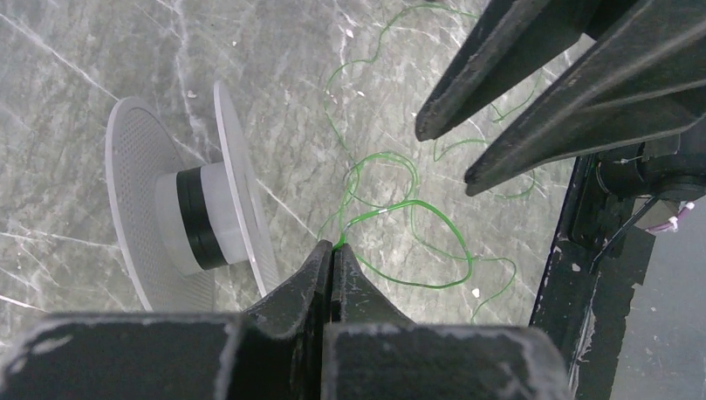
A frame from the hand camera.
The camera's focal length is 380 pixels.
The camera is separated from the surface at (139, 151) by 10.1 inches.
Between the surface at (116, 178) and the surface at (41, 106), the one that comes first in depth is the surface at (116, 178).
The camera is separated from the surface at (96, 193) by 15.1 inches.
A string stretched from the surface at (139, 151) to the surface at (116, 178) would measure 2.2 inches.
Seen from the camera, the surface at (450, 179) lies at a depth of 17.4 inches.
